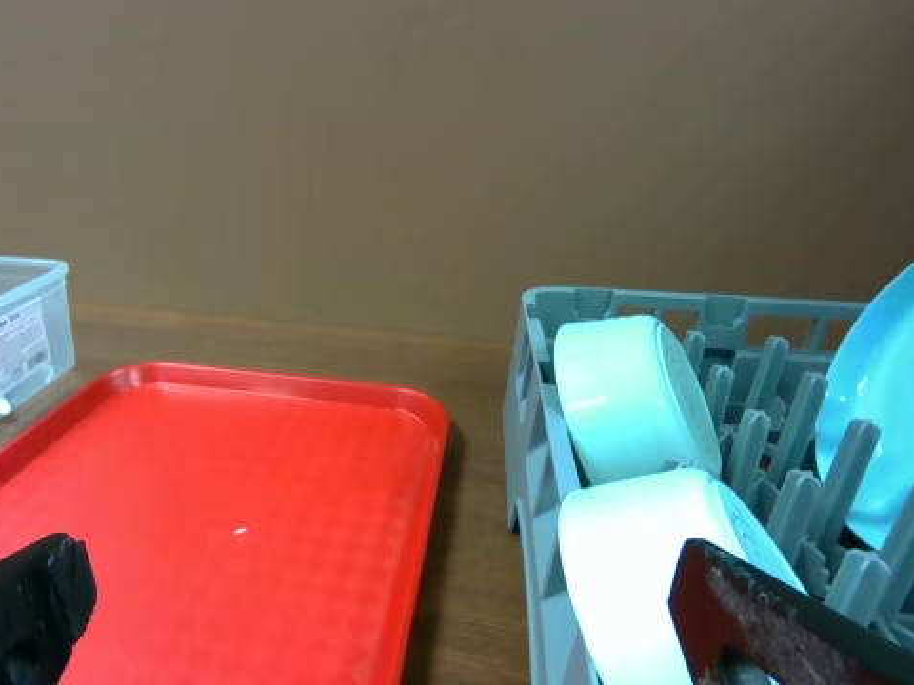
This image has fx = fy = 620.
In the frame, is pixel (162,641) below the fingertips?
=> yes
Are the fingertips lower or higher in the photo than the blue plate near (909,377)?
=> lower
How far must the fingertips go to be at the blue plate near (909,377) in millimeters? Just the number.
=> 414
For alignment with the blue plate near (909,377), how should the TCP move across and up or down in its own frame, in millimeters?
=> right 314, down 99
